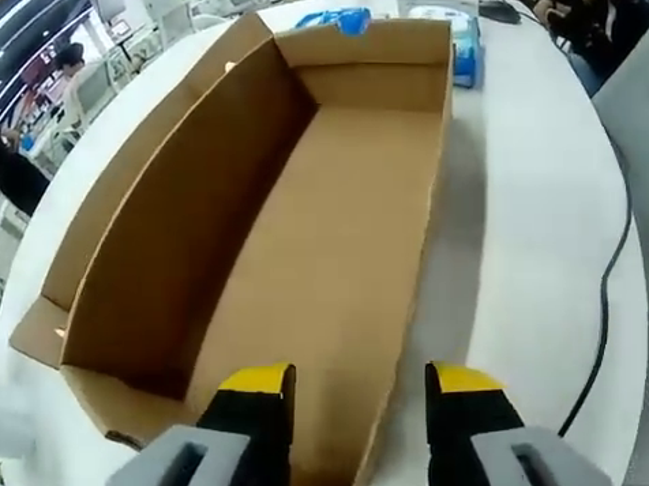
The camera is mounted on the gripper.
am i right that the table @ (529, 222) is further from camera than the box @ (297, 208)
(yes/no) No.
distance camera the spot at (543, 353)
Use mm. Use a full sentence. The distance from the camera to the spot at (543, 353) is 117 millimetres.
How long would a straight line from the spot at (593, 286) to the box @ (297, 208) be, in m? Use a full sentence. Going straight from the spot at (593, 286) to the box @ (297, 208) covers 0.213 metres.
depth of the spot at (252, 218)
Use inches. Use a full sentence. The distance between the lens and the spot at (252, 218) is 8.4 inches.
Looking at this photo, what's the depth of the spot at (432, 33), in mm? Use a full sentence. The spot at (432, 33) lies at roughly 154 millimetres from the camera.
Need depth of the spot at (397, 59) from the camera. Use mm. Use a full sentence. From where the picture was taken, the spot at (397, 59) is about 187 millimetres away.
